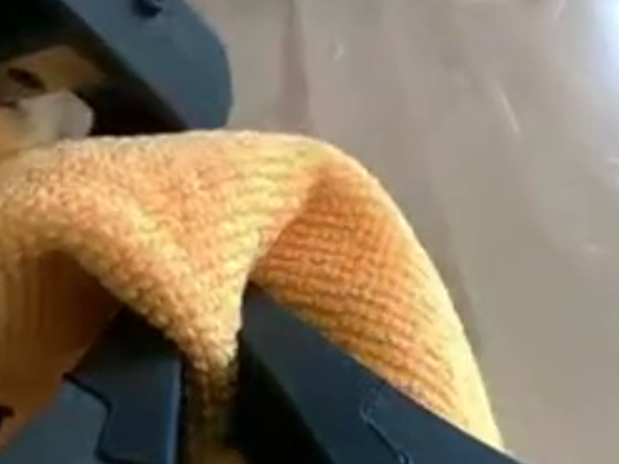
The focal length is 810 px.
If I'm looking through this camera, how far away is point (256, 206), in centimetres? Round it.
about 10 centimetres

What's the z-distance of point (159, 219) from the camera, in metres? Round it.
about 0.09 metres

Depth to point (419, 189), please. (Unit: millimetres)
about 332 millimetres

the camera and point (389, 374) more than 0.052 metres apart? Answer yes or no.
yes

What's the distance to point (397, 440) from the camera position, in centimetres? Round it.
about 7 centimetres

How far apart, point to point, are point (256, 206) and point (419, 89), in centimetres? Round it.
about 30 centimetres

